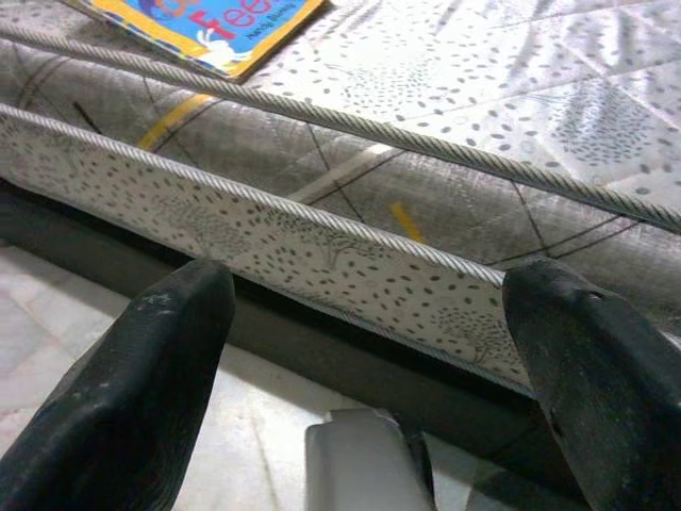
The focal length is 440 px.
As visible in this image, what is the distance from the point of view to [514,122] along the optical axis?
0.296m

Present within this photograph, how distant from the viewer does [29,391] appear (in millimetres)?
593

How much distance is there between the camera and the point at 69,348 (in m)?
0.626

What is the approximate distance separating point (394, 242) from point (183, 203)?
201 millimetres

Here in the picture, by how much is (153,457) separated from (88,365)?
0.016 metres

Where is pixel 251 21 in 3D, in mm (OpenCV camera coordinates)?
(-76, -197, 359)

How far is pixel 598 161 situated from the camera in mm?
272

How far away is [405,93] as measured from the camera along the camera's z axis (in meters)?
0.316

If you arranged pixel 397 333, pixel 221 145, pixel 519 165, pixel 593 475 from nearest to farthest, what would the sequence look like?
pixel 593 475, pixel 519 165, pixel 221 145, pixel 397 333

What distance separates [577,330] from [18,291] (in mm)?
819

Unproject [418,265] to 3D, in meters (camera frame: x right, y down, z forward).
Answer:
(0.054, 0.006, 0.311)

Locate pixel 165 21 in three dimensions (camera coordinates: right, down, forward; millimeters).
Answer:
(-141, -188, 342)

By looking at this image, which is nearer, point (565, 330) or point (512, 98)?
point (565, 330)

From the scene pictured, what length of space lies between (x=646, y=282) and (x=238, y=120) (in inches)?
11.11

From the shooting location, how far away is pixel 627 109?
307mm

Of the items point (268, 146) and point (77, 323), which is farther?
point (77, 323)

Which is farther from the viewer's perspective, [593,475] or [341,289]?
[341,289]

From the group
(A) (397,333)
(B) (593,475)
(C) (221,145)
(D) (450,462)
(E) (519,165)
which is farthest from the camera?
(D) (450,462)

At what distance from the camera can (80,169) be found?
428 mm

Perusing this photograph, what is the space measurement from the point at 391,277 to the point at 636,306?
16.0 centimetres

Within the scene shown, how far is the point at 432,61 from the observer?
0.345 meters

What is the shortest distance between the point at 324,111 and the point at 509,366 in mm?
248

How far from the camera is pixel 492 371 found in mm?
371
